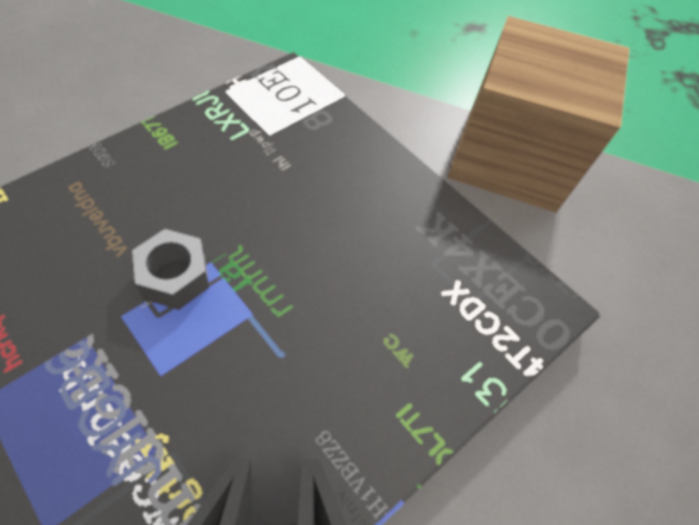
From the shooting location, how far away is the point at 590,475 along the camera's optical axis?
0.476ft

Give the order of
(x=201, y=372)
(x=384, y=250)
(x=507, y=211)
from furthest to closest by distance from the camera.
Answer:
(x=507, y=211) > (x=384, y=250) > (x=201, y=372)

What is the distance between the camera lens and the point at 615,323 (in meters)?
0.17

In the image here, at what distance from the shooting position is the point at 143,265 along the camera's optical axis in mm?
138

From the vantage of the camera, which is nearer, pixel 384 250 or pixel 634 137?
pixel 384 250

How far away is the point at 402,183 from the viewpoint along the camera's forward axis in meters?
0.18

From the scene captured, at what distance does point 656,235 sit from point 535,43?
0.08 metres

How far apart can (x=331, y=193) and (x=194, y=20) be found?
0.13m

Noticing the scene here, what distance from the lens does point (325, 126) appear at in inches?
7.45

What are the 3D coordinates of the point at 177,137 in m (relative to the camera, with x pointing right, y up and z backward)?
(-0.062, 0.045, -0.179)

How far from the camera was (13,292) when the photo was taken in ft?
0.46

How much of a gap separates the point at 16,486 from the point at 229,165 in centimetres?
11.2

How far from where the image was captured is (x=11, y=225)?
15.2 cm

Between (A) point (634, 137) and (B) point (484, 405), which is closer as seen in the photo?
(B) point (484, 405)

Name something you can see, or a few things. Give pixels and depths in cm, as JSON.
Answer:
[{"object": "book", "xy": [141, 404], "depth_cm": 12.8}, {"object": "nut", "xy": [163, 254], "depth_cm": 14.7}, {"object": "cube", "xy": [542, 113], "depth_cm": 16.4}]

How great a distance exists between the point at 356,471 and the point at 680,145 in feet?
0.64

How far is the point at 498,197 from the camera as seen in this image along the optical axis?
19.6 centimetres

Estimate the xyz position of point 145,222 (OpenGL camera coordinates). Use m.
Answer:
(-0.065, 0.013, -0.158)
